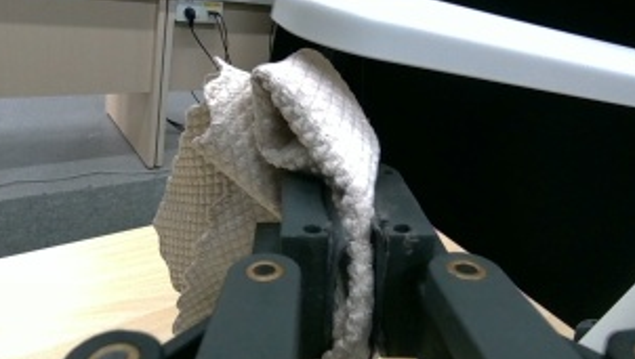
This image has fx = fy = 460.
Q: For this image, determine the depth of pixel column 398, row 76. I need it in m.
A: roughly 1.423 m
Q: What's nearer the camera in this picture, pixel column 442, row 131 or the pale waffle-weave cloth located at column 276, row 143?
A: the pale waffle-weave cloth located at column 276, row 143
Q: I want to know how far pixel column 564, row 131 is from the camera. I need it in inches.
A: roughly 43.4 in
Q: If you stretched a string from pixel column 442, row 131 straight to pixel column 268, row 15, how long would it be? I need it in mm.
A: roughly 825 mm
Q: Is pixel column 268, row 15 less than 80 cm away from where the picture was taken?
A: no
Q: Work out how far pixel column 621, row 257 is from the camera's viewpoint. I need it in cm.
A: roughly 105.5 cm
